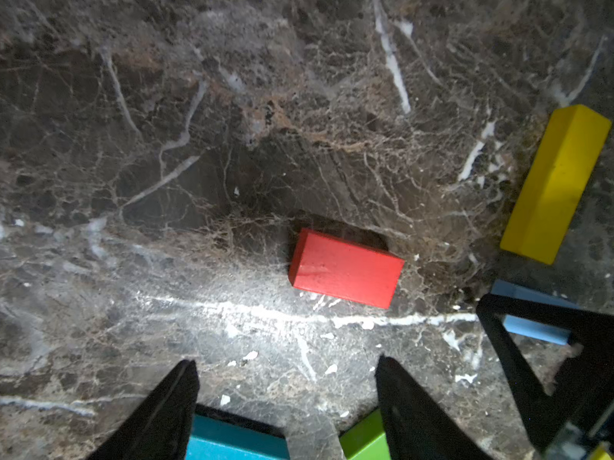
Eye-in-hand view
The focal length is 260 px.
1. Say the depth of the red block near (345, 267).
Looks like 144 millimeters.
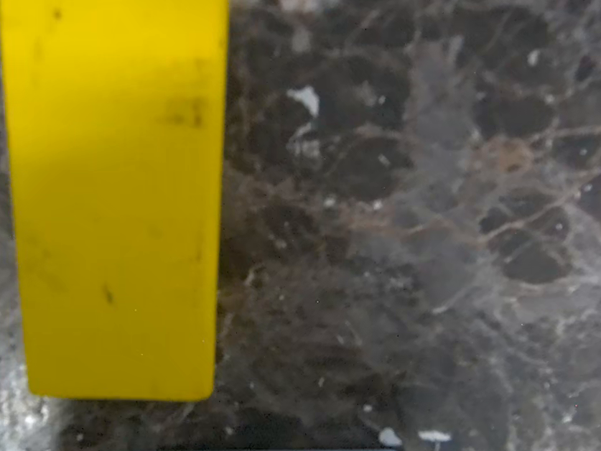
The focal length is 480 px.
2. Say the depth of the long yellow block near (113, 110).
Looks like 62 millimeters.
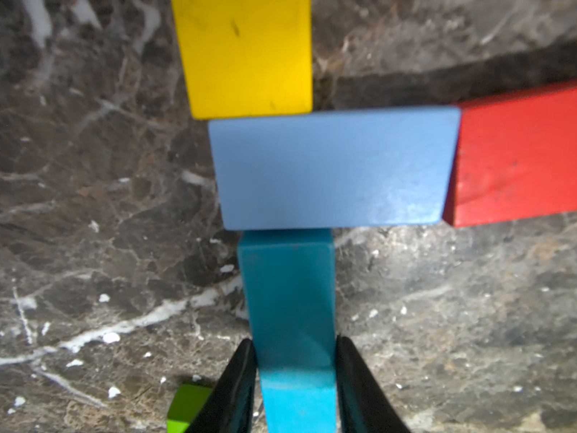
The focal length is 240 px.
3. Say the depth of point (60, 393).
Looks like 125 millimeters.
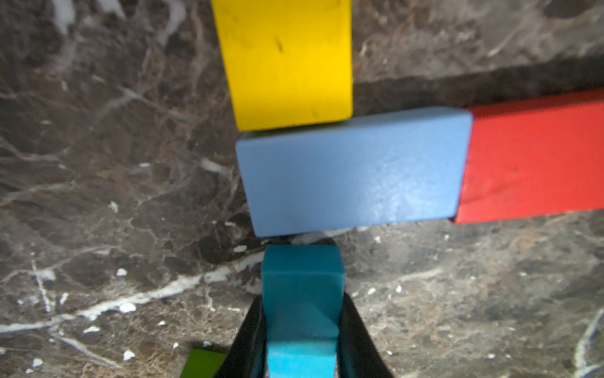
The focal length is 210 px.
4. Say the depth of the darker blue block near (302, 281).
Looks like 74 millimeters.
